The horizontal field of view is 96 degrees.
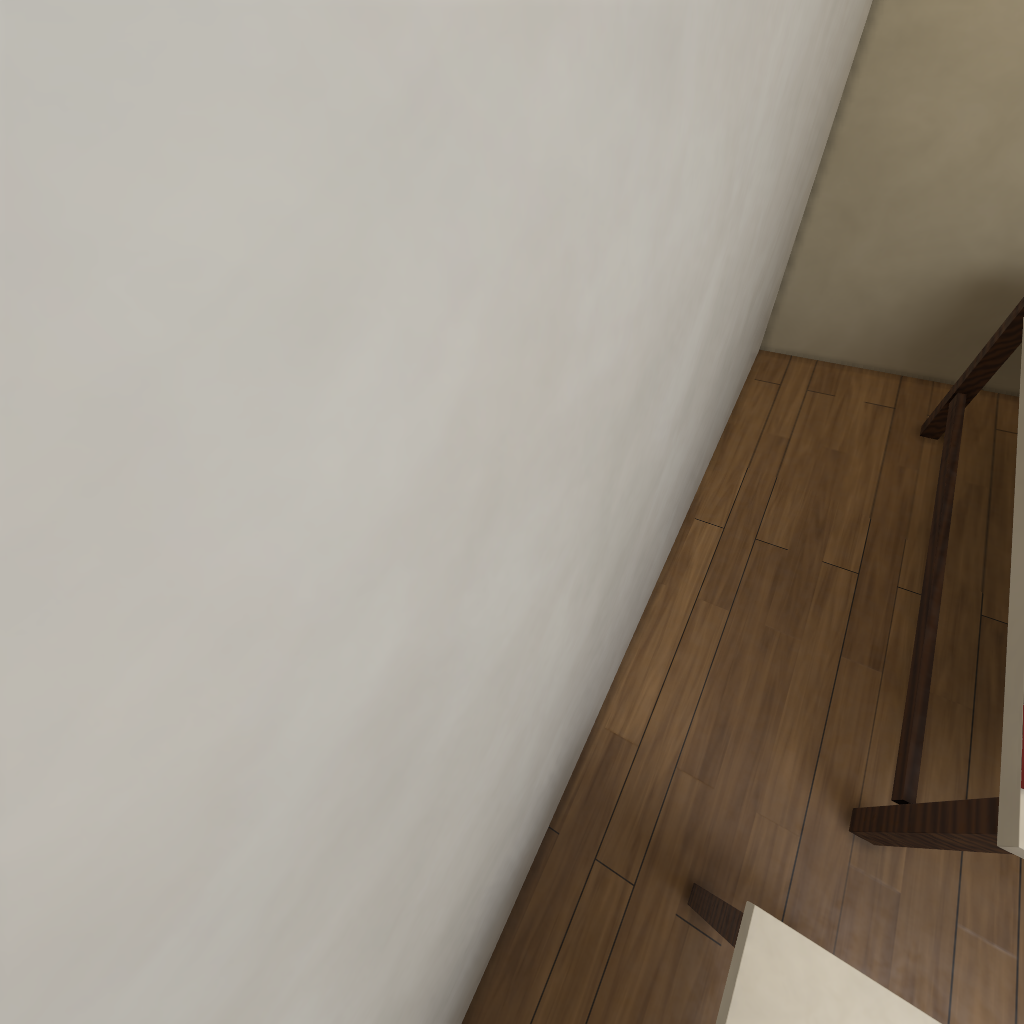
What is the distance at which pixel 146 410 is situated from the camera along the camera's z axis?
0.457 feet

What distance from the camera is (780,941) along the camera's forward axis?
2.549 ft

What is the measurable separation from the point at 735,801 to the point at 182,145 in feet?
6.278

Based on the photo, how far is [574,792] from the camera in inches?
62.62

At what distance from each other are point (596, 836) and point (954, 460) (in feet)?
6.236

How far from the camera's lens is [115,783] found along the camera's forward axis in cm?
17.1

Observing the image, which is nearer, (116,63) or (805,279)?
(116,63)

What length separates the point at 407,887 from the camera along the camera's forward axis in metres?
0.500

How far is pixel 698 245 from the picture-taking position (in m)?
0.644

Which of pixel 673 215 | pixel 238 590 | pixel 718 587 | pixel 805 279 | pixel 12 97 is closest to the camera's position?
pixel 12 97

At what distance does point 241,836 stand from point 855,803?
73.88 inches

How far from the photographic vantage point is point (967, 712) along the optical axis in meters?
1.535

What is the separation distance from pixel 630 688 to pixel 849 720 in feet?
2.386

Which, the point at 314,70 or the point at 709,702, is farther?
the point at 709,702

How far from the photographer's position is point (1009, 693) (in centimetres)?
94.9

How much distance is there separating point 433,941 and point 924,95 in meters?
2.800

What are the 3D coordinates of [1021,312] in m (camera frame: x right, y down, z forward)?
(1.809, -0.708, 1.636)

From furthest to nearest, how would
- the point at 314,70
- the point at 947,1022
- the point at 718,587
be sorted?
the point at 718,587, the point at 947,1022, the point at 314,70

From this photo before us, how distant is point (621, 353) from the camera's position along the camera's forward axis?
0.512m

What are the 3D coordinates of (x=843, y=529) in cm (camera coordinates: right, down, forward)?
(141.2, 7.5, 196.3)

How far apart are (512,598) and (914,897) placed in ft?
5.718

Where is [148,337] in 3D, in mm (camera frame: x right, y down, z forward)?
(-105, -51, 134)

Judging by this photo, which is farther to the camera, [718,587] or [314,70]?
[718,587]
